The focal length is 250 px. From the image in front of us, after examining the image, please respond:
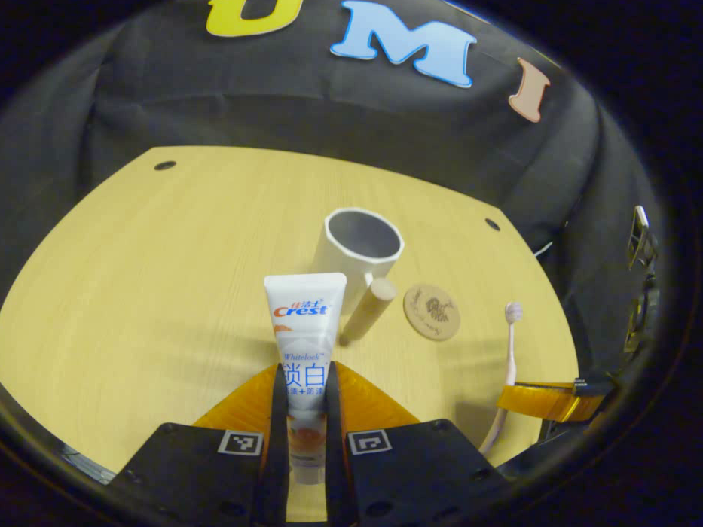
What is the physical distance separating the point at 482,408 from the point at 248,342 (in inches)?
13.54

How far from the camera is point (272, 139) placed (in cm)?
63.6

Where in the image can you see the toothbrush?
[511, 373]

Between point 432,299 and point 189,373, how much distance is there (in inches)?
13.59

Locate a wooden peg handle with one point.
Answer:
[368,309]

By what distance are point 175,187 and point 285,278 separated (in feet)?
1.56

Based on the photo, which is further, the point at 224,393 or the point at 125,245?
the point at 125,245

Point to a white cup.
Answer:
[360,251]

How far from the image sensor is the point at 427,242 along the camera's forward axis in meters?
0.45

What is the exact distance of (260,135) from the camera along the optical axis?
61.9 cm

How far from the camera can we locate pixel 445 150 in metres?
0.62

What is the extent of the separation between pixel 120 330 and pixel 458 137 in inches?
34.95

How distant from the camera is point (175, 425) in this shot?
50 millimetres

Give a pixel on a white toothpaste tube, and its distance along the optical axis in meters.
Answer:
(305, 322), 0.107 meters

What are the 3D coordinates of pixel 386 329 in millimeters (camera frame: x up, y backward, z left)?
(-96, -301, -47)

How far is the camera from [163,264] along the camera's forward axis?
26.1 cm

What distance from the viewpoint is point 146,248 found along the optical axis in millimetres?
269

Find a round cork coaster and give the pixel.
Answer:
(432, 312)

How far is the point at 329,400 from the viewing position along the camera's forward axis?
3.83 inches

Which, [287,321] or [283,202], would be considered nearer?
[287,321]

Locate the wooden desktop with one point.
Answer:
(141, 293)

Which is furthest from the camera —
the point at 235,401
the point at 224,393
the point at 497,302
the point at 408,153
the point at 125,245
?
the point at 408,153

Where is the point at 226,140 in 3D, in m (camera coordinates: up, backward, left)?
(0.467, -0.614, 0.384)
